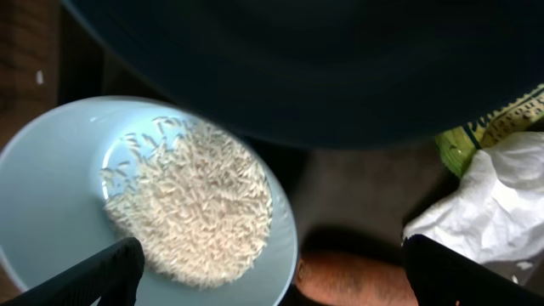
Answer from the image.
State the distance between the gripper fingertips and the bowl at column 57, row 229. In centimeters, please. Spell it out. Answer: eleven centimetres
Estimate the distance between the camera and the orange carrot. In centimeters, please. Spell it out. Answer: fourteen centimetres
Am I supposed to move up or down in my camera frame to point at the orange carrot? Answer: down
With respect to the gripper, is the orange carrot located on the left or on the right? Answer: right
